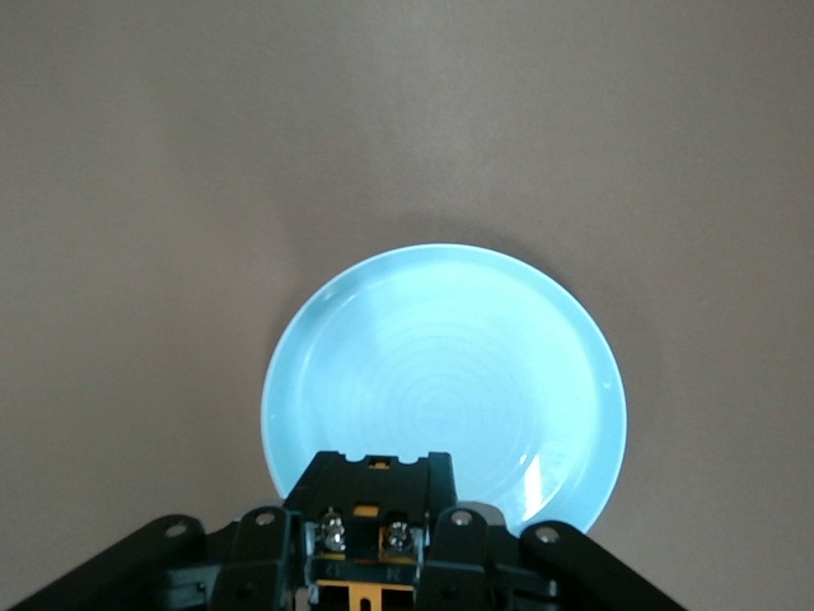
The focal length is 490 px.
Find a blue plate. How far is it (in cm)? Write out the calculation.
Pixel: (450, 349)
Edge pixels: (273, 354), (624, 412)
Size in the image = √((624 - 273)² + (412 - 354)²) = 356 px
Real size ≈ 18.0 cm
Distance = focal length · real size / size in the image = 490 · 18.0 / 356 = 24.8 cm
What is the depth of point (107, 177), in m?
0.264
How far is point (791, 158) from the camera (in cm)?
24.4
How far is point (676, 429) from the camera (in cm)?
26.4
